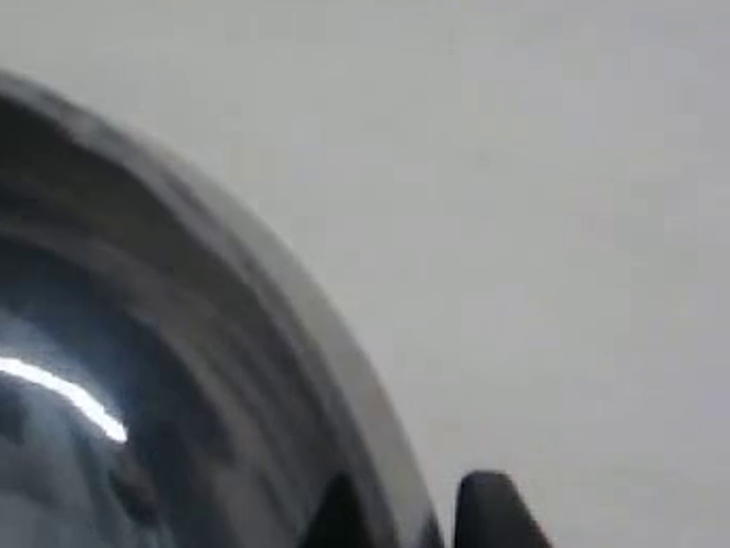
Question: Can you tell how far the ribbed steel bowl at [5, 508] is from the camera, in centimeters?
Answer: The depth is 14.6 centimeters.

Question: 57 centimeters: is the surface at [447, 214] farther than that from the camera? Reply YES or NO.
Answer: NO

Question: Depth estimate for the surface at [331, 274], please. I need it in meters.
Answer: Somewhere near 0.276 meters.

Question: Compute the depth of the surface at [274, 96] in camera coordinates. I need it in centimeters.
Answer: About 28.7 centimeters from the camera.

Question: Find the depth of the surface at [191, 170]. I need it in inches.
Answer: Roughly 11.4 inches.

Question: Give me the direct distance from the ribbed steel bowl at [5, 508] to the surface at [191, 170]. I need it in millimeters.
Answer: ~156 millimeters

